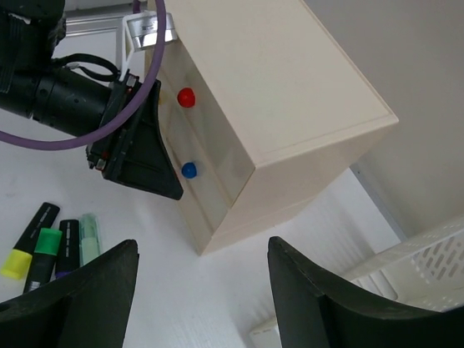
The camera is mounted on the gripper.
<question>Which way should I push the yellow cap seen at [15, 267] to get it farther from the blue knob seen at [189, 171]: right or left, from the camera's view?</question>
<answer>left</answer>
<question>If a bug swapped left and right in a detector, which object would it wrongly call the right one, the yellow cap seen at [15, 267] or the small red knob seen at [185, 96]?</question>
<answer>the yellow cap</answer>
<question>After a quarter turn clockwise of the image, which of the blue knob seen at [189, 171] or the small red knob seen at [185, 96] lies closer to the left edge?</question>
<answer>the blue knob</answer>
